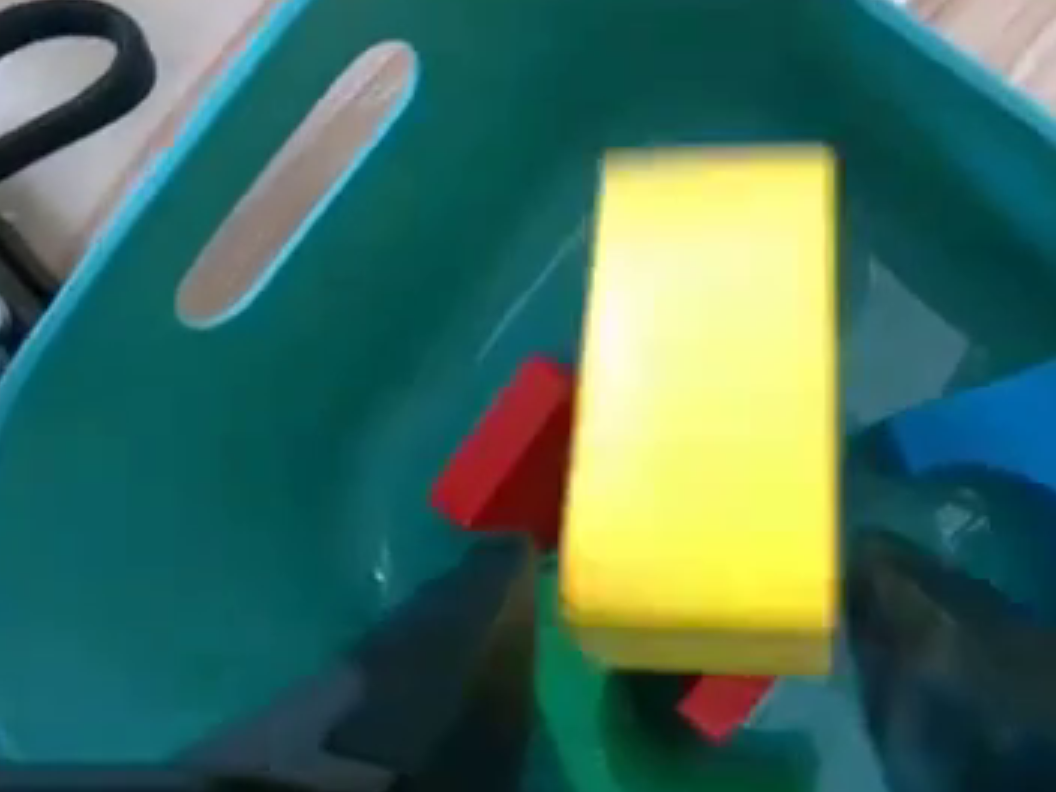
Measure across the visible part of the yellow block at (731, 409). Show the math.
Actual size ≈ 3.0 cm
Opposite edges: (574, 409), (838, 409)
Size in the image = 838 − 574 = 264 px
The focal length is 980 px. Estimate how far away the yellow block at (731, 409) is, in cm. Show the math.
Depth = focal length × actual size / size in the image = 980 × 3.0 / 264 = 11.1 cm
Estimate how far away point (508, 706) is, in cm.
8.7
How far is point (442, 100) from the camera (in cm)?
14.4
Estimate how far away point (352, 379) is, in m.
0.17
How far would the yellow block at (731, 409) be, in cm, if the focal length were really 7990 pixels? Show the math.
Depth = focal length × actual size / size in the image = 7990 × 3.0 / 264 = 90.8 cm
